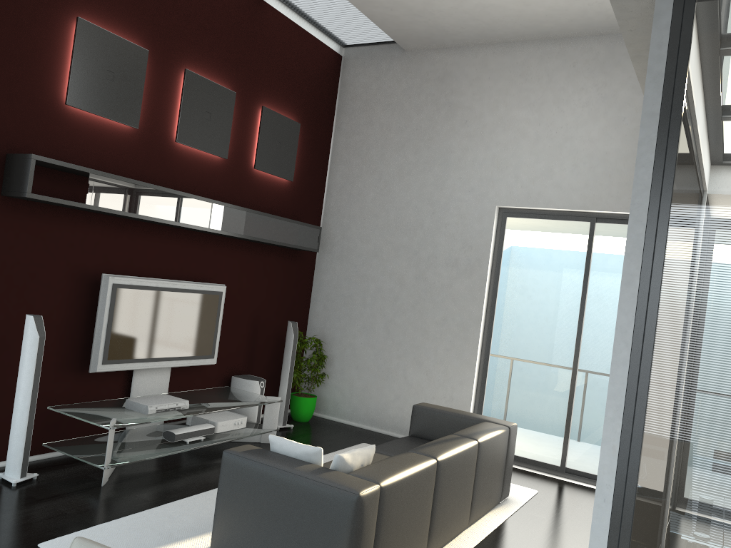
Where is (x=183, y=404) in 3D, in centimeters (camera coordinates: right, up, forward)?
(-154, -110, 535)

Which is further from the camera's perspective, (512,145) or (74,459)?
(512,145)

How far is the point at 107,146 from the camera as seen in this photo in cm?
521

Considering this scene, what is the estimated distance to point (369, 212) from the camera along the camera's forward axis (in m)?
7.63

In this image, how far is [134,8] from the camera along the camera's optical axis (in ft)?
17.4

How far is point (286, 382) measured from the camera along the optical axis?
6913mm

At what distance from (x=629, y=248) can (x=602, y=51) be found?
17.3 feet

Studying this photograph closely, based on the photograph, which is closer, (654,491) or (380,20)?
(654,491)

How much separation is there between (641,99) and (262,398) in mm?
4746

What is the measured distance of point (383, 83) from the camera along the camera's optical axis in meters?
7.67

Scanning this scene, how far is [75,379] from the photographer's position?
5.17 meters

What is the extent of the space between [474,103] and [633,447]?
18.9ft

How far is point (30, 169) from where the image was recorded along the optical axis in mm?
4352

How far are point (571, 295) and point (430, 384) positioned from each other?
71.5 inches

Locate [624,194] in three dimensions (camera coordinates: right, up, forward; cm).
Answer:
(254, 78, 620)

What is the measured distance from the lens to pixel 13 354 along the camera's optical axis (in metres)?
4.70

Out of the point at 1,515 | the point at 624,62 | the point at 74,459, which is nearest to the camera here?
the point at 1,515

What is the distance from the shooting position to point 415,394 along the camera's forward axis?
715 centimetres

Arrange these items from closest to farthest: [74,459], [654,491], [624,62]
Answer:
[654,491], [74,459], [624,62]

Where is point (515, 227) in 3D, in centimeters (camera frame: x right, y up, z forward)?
(161, 50, 683)

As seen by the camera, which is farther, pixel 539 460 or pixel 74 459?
pixel 539 460

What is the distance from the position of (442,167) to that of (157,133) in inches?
124

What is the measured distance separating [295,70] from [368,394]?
12.6 feet
